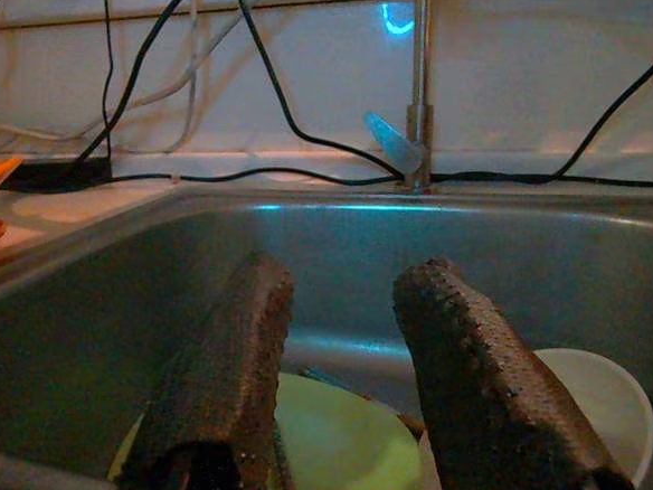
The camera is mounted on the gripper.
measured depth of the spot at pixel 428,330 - 84 mm
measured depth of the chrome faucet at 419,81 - 447 mm
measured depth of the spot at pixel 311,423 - 388 mm
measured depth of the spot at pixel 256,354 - 67 mm
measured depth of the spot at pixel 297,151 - 539 mm
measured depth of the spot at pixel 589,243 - 398 mm
